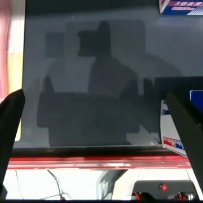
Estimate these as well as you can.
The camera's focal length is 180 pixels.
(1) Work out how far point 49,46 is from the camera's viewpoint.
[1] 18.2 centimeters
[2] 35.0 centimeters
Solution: 1
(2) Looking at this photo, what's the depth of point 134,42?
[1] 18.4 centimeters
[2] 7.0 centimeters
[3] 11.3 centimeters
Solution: 1
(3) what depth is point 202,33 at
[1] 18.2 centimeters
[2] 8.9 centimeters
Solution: 1
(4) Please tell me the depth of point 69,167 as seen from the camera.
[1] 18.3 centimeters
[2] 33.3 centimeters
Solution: 1
